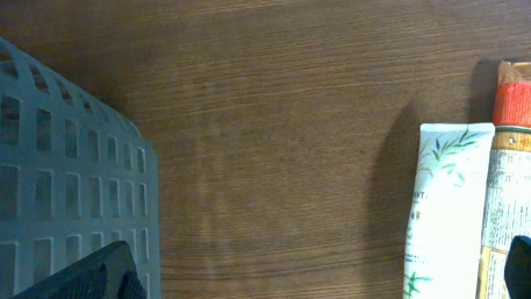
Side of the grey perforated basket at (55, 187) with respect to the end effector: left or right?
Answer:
left
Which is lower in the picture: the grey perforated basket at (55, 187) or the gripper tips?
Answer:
the gripper tips
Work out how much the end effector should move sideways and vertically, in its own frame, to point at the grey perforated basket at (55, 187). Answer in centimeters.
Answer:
left by 15.2 centimeters / down by 5.3 centimeters
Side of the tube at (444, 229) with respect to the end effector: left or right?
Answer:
right
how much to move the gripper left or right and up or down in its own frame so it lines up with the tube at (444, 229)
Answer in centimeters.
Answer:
right by 9.6 centimeters / down by 13.1 centimeters
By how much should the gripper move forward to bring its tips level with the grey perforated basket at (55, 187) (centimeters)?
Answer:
about 10.5 centimeters
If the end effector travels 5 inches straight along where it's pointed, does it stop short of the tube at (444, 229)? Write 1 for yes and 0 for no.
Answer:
1
